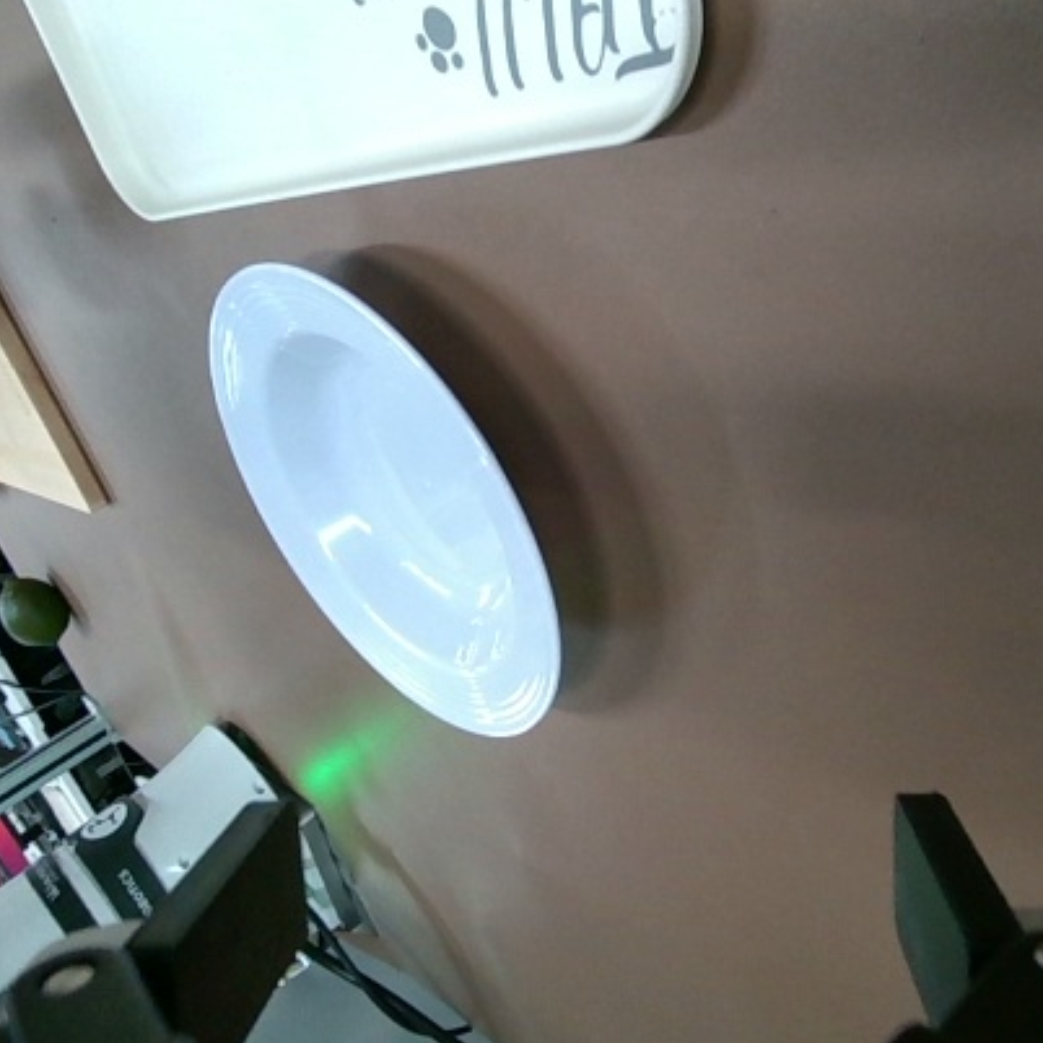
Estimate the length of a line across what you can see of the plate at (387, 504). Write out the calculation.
Actual size ≈ 21.0 cm
Edge pixels: (235, 275), (533, 721)
Size in the image = sqrt((533 - 235)^2 + (721 - 275)^2) = 536 px
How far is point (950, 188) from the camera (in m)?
0.221
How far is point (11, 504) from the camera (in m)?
1.112
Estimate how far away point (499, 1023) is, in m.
0.766
